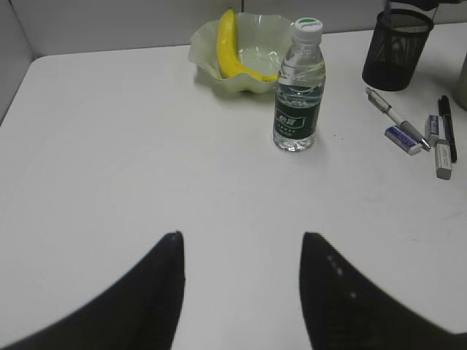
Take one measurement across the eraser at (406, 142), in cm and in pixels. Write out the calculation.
Physical size ≈ 4.9 cm
Edges: (388, 128), (417, 151)
Apparent size = √((417 - 388)² + (151 - 128)²) = 37 px
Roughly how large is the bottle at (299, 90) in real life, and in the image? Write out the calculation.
Physical size ≈ 17.0 cm
Edges: (288, 150), (313, 18)
Apparent size = √((313 - 288)² + (150 - 18)²) = 134 px
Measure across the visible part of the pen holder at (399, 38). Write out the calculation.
Physical size ≈ 7.4 cm
Edges: (371, 43), (419, 56)
Apparent size = √((419 - 371)² + (56 - 43)²) = 50 px
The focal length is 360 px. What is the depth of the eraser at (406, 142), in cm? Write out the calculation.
Distance = focal length × physical size / apparent size = 360 × 4.9 / 37 = 47.7 cm
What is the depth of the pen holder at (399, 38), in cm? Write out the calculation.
Distance = focal length × physical size / apparent size = 360 × 7.4 / 50 = 53.3 cm
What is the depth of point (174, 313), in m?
0.11
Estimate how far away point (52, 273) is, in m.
0.38
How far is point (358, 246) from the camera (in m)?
0.39
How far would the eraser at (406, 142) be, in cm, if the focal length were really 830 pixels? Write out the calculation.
Distance = focal length × physical size / apparent size = 830 × 4.9 / 37 = 109.9 cm
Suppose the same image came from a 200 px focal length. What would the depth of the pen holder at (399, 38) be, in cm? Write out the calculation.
Distance = focal length × physical size / apparent size = 200 × 7.4 / 50 = 29.6 cm
